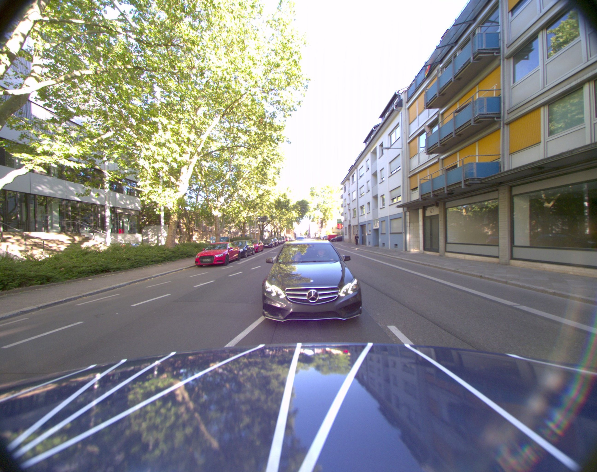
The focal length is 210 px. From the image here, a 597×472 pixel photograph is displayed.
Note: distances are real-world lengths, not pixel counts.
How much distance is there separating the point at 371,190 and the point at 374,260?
48.5 feet

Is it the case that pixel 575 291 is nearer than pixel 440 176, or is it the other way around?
pixel 575 291

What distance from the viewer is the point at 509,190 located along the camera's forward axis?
346 inches

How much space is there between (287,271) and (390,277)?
551 centimetres

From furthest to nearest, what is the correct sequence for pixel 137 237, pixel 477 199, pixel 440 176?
pixel 137 237, pixel 440 176, pixel 477 199

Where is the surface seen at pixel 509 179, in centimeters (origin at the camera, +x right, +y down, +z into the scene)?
(801, -223, 801)

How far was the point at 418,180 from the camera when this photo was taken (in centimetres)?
1573

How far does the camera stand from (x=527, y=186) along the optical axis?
8.12m

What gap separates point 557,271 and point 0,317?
16.1 metres

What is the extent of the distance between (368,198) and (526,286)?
73.0 ft

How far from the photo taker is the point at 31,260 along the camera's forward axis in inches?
317

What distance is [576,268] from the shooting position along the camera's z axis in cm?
671

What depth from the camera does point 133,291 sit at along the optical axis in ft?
24.3

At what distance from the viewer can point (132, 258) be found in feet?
36.6

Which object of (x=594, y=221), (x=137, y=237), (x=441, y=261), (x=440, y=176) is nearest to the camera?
(x=441, y=261)

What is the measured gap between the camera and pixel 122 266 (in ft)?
33.8

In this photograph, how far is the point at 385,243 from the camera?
2197 centimetres

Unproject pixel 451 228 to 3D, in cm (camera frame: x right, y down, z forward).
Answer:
(923, -57, 1276)

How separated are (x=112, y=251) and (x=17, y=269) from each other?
4601 mm

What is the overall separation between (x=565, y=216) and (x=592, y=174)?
9657 mm

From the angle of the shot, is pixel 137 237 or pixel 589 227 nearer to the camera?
pixel 589 227

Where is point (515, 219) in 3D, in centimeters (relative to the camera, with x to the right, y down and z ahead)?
(895, -78, 871)

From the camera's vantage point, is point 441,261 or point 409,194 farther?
point 409,194
